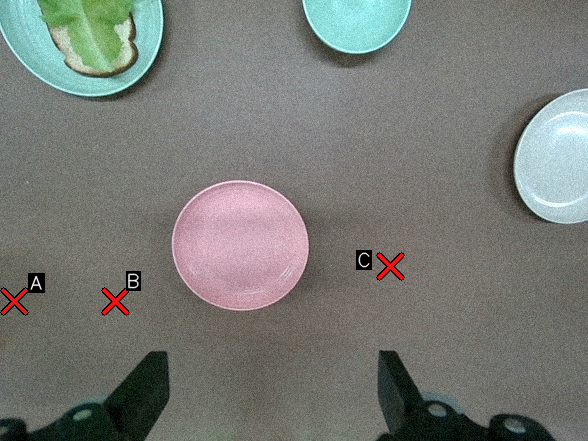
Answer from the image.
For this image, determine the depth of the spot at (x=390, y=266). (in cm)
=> 56.5 cm
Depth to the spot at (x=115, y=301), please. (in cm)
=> 55.2 cm
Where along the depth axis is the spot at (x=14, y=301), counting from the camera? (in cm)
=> 54.2 cm
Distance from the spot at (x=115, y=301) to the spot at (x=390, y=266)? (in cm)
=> 43.5 cm
